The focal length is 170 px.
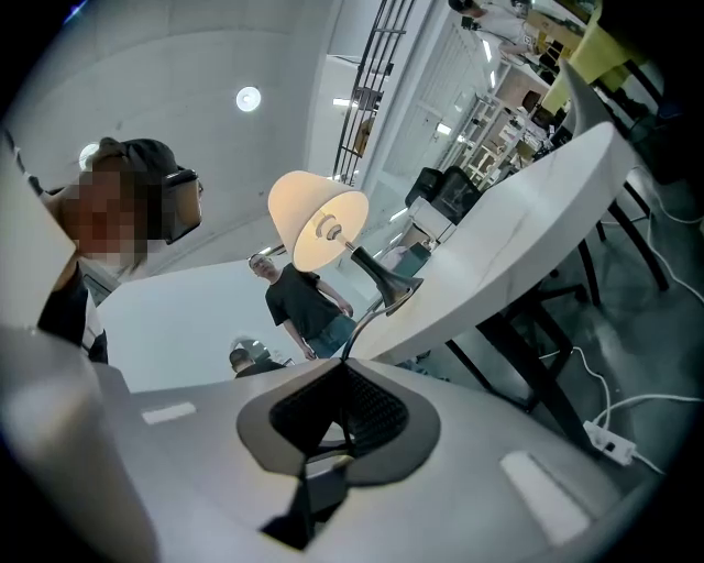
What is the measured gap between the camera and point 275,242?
5765 mm

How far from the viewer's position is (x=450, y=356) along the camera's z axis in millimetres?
1231

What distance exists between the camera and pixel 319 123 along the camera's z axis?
331.4cm

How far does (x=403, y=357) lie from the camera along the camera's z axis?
4.60 inches

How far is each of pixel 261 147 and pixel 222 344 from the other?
4.47 metres

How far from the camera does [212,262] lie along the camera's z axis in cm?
472.9

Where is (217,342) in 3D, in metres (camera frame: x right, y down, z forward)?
(-1.569, 0.770, 1.609)

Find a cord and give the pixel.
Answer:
[365, 322]

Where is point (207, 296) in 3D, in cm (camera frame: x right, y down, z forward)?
(-193.2, 25.1, 186.7)

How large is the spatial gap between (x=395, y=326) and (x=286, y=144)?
5230 mm

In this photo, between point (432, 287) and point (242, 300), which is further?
point (242, 300)

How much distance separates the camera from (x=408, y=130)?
2.37m

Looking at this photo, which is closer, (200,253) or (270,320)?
(270,320)

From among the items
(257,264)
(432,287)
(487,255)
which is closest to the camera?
(487,255)

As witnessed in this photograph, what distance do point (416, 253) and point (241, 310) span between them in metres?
2.23

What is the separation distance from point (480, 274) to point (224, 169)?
5.16 m

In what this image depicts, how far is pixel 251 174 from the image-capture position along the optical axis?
3722 mm

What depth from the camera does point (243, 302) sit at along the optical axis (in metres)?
2.04
